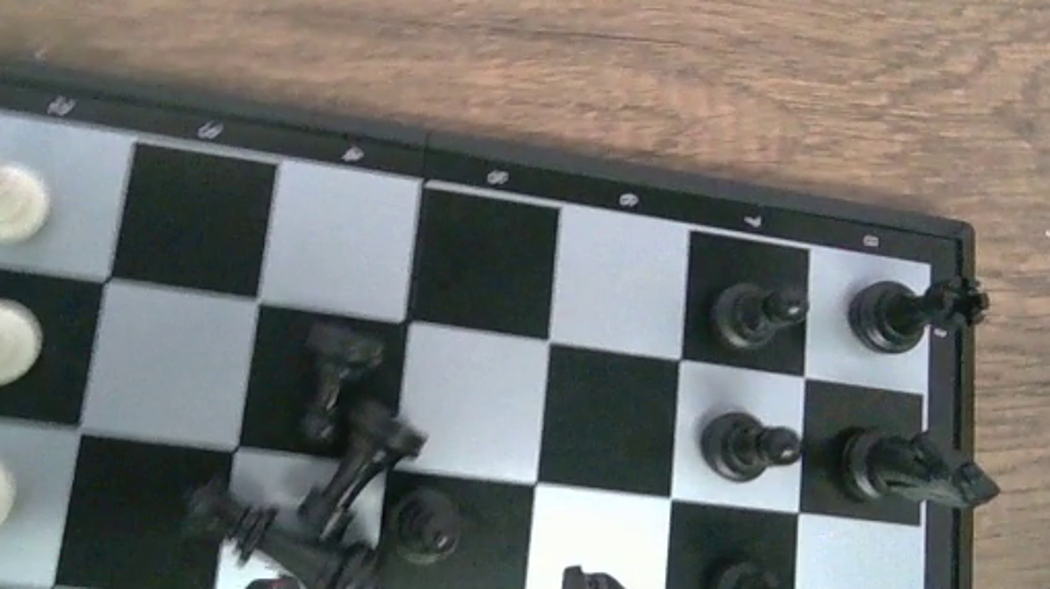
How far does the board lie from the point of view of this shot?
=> 185 mm.
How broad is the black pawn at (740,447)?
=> 14 mm.
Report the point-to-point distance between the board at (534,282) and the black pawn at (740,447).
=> 58 mm.
